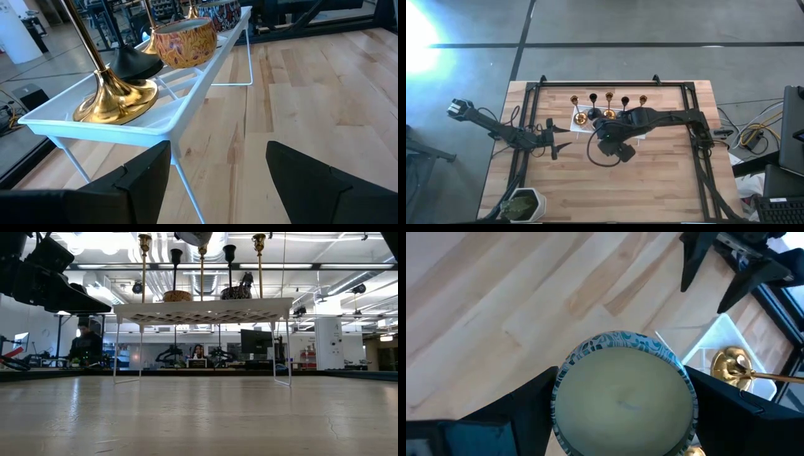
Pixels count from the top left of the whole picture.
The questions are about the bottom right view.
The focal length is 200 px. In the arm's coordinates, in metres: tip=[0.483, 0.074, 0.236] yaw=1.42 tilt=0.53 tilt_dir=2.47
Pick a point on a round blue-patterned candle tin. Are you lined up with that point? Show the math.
Round blue-patterned candle tin: at (623, 397)
Going straight down, the gripper lands at: (623, 378)
Offset right in the image ≈ -0.010 m
Offset up in the image ≈ -0.006 m
Image right, in the arm's axes = (cos(yaw), sin(yaw)) = (cos(1.42), sin(1.42)) = (0.150, 0.989)
Image up, in the arm's axes = (-sin(yaw), cos(yaw)) = (-0.989, 0.150)
Move = offset right × image right + offset up × image up = -0.010 × (0.150, 0.989) + (-0.006) × (-0.989, 0.150) = (0.004, -0.011) m
Target = tip + move = (0.483, 0.074) + (0.004, -0.011) = (0.487, 0.063) m
Length of the move = √(0.004² + (-0.011)²) = 0.012 m
Lined up (within 0.02 m)? 0.012 < 0.02, so yes
